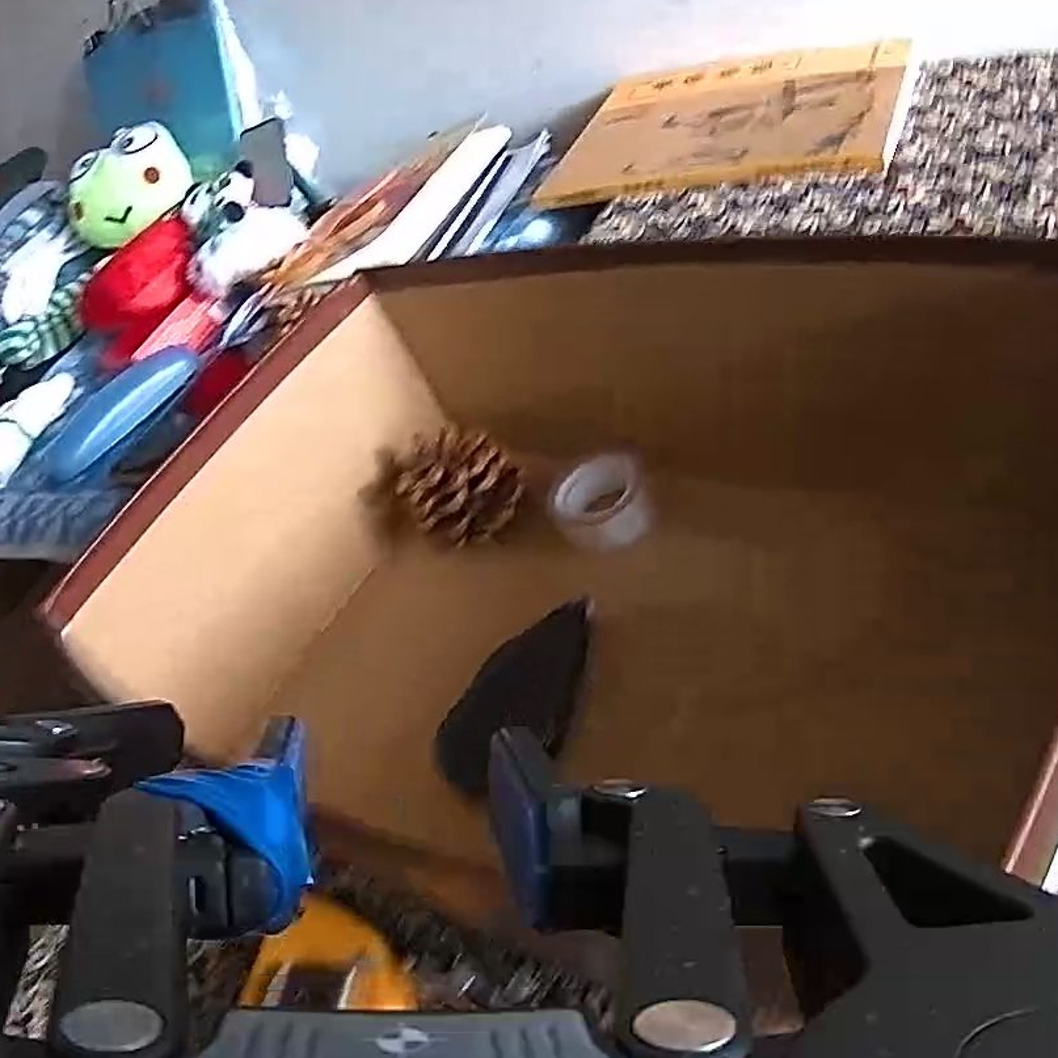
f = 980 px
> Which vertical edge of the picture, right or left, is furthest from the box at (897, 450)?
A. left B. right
A
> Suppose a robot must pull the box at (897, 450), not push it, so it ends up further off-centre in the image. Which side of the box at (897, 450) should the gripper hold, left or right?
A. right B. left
A
